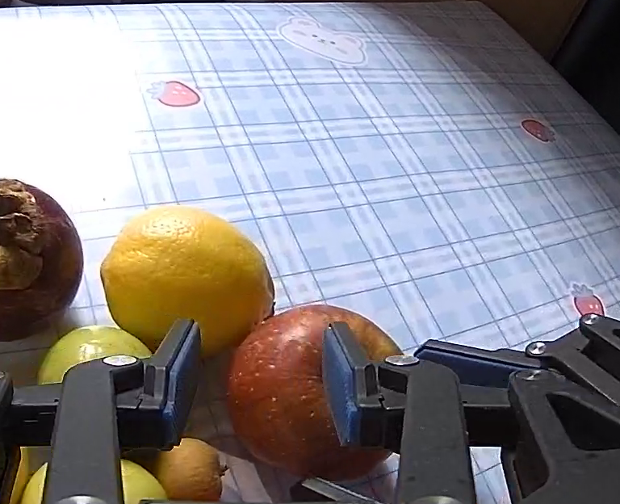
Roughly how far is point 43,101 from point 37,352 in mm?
153

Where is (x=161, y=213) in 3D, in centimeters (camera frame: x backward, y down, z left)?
(-21.4, -1.4, 5.4)

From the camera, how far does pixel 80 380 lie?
9.3 centimetres

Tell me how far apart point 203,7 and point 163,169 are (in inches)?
7.00

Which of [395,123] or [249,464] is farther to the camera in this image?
[395,123]

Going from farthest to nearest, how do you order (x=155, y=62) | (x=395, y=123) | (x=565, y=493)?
(x=395, y=123)
(x=155, y=62)
(x=565, y=493)

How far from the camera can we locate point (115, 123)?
0.306m

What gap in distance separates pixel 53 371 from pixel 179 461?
0.051m

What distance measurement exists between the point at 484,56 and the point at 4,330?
1.426 ft

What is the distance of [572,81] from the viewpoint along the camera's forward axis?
2.002ft

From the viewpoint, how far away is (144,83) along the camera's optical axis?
0.333m

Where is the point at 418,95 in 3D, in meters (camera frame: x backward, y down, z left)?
(-0.410, -0.108, -0.078)

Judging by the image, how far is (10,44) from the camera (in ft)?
1.051

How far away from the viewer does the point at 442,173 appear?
0.362 meters

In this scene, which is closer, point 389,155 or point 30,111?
point 30,111

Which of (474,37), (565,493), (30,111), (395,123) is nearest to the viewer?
(565,493)

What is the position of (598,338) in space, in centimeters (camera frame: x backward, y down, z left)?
(-20.6, 3.4, -10.8)

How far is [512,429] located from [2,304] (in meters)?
0.163

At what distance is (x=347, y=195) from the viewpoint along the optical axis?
32.5cm

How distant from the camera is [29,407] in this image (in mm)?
89

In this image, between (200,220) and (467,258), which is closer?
(200,220)

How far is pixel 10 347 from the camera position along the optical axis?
0.704 feet
